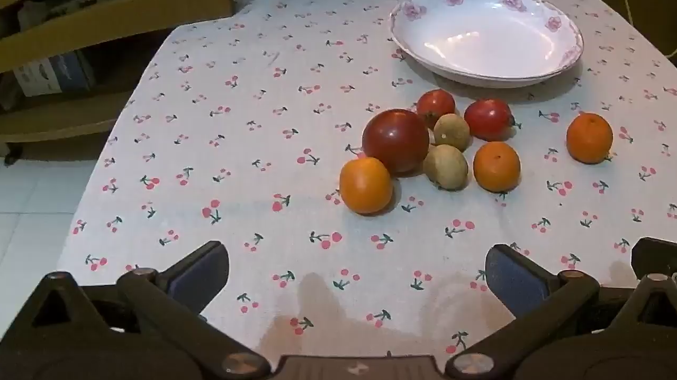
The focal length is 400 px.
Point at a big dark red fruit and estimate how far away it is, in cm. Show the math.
Pixel: (396, 141)
Opposite edges: (371, 119), (424, 158)
Size in pixels = √((424 - 371)² + (158 - 119)²) = 66 px
Physical size ≈ 4.1 cm
Distance from the camera = focal length · physical size / size in pixels = 400 · 4.1 / 66 = 24.8 cm
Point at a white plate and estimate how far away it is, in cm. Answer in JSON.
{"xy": [555, 21], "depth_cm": 33.9}
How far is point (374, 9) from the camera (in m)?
0.43
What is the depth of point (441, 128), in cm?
26.3
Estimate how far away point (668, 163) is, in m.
0.24
